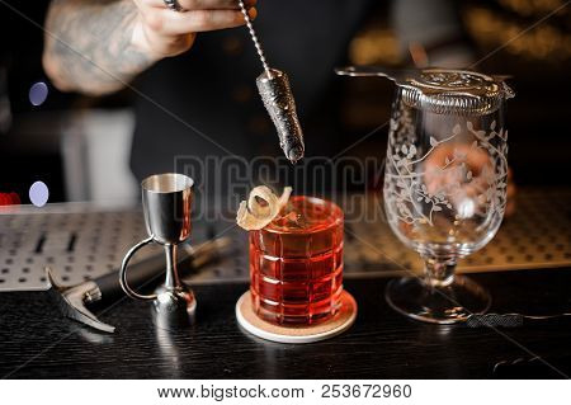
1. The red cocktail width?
7.7 cm
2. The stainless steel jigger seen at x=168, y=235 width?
5.1 cm
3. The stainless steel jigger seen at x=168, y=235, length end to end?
12.3 cm
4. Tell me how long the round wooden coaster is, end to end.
9.6 cm
